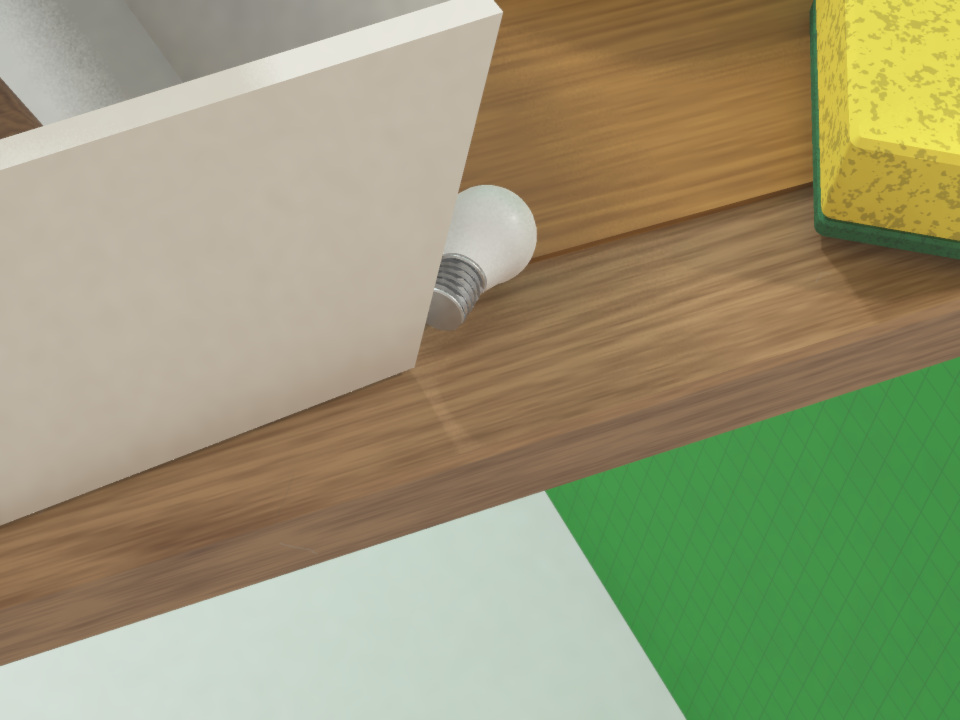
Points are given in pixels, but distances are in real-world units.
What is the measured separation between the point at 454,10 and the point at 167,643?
100.5 centimetres

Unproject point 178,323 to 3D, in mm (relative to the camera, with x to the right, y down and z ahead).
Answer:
(-66, -8, 580)

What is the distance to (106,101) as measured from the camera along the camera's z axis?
686 mm

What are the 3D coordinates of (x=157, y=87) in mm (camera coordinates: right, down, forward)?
(-84, -71, 693)

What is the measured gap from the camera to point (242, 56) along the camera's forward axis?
65.9 centimetres

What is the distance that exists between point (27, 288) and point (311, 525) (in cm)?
11.6

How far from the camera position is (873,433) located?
1291 mm

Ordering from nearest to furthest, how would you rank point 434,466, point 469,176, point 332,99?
point 332,99 → point 434,466 → point 469,176

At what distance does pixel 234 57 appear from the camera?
0.664 m

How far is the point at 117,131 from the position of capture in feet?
1.703

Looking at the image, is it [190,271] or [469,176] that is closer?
[190,271]

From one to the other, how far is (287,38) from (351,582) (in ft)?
3.141

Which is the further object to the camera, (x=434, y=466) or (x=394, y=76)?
(x=434, y=466)

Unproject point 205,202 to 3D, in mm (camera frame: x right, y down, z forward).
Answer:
(-57, -33, 552)

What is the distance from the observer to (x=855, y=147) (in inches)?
26.72

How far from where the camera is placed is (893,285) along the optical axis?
70.1 centimetres

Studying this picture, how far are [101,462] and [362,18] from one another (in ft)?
0.385

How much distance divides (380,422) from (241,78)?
0.131m

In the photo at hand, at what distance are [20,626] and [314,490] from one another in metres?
0.076

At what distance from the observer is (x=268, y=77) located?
1.758 ft

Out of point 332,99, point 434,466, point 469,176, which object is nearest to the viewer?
point 332,99

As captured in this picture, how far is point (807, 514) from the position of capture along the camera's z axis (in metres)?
1.366
